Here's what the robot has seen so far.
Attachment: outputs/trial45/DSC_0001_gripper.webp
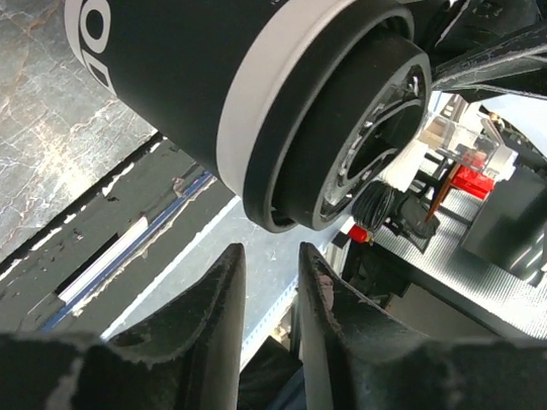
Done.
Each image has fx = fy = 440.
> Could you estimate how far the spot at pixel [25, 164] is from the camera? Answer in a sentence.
I'd estimate 194 millimeters.
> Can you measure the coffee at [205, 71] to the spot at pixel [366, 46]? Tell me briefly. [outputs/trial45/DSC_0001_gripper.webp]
Around 47 millimeters, point to point.
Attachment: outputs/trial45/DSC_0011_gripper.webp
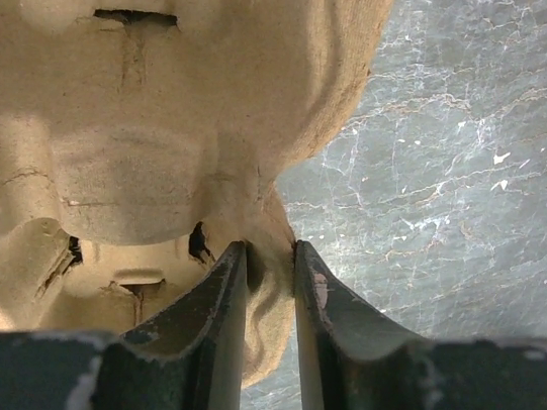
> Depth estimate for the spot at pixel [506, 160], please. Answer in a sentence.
It's roughly 266 millimeters from the lens.
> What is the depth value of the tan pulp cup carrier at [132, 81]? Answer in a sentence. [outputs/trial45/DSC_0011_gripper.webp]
I'd estimate 117 millimeters.
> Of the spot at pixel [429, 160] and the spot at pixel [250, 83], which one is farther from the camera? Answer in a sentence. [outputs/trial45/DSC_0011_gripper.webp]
The spot at pixel [429, 160] lies farther out.
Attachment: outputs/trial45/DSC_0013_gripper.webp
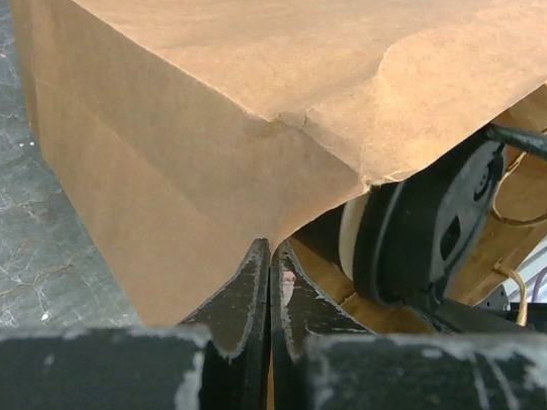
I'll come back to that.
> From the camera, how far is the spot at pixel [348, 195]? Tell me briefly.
112 millimeters from the camera.
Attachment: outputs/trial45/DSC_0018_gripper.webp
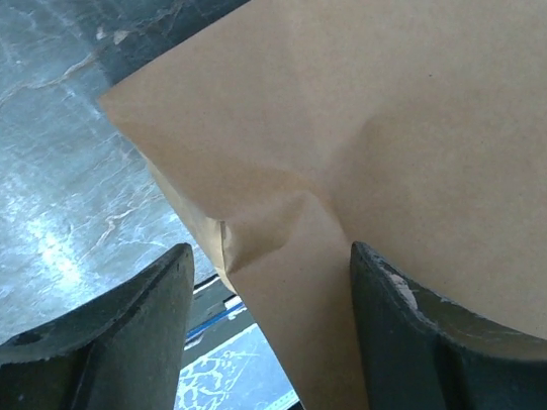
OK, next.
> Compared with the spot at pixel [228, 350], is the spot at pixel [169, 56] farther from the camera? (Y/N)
N
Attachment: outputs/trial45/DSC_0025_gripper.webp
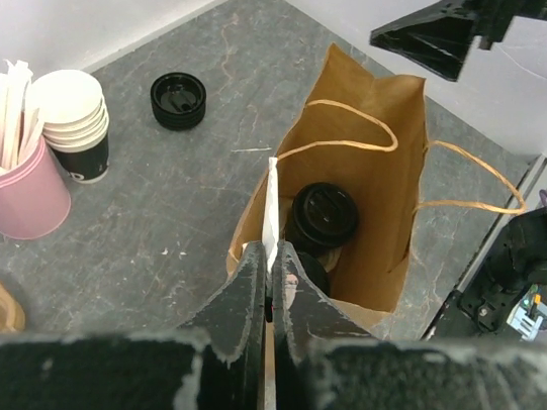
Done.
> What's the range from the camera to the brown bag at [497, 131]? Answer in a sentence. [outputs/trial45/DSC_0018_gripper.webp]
Its depth is about 163 millimeters.
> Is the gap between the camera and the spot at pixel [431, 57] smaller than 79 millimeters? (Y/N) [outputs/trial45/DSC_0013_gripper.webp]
N
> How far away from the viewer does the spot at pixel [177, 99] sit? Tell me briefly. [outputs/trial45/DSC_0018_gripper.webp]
Roughly 160 millimeters from the viewpoint.
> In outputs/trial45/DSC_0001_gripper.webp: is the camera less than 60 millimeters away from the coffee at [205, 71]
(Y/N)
N
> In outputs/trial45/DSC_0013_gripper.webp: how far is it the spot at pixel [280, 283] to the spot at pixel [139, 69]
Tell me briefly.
Just about 115 millimeters.
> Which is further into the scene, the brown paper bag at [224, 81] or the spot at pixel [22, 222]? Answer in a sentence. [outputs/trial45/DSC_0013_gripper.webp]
The spot at pixel [22, 222] lies farther out.
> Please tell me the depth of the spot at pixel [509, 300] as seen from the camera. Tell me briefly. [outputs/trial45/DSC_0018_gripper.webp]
Estimated at 150 millimeters.
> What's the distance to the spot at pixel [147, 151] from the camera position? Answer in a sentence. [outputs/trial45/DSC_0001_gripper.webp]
The depth is 258 millimeters.
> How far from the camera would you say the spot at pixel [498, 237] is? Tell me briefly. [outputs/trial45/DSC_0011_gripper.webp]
Close to 318 millimeters.
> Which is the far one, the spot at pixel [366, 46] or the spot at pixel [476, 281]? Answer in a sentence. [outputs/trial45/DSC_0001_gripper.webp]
The farther one is the spot at pixel [476, 281].
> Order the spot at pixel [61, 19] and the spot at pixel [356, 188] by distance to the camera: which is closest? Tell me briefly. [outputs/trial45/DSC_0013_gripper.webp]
The spot at pixel [356, 188].
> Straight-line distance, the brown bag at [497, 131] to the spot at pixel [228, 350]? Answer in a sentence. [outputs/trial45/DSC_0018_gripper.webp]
That's roughly 364 millimeters.
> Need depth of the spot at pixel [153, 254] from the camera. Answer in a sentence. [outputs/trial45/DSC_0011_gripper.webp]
The spot at pixel [153, 254] sits about 148 millimeters away.
